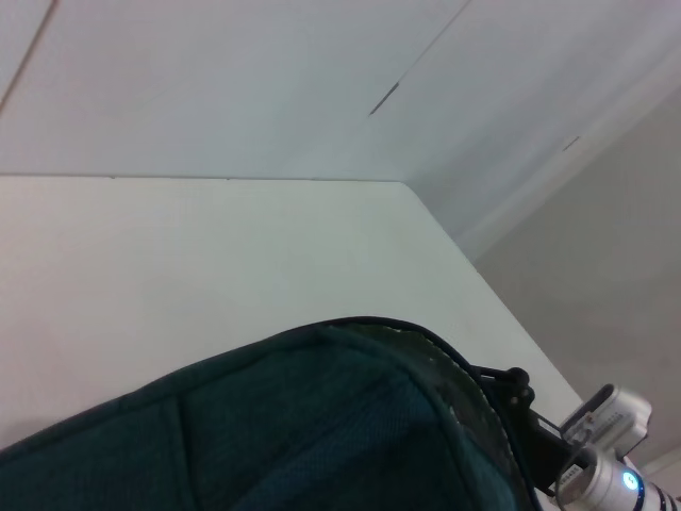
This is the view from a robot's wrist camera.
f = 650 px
The z-distance from the camera to the spot at [427, 282] is 79cm.
The direct distance between the spot at [647, 306] and the spot at [105, 39] works out to 147cm.
The distance between the lens and the spot at [48, 415] is 36cm.
A straight line from the spot at [529, 130] to the spot at [48, 415] would be 90cm long.
The z-distance from the camera to the spot at [67, 368] is 39cm.
In camera coordinates, the spot at [105, 39] has a depth of 40cm.
From the lens, the spot at [647, 306] is about 155cm away.
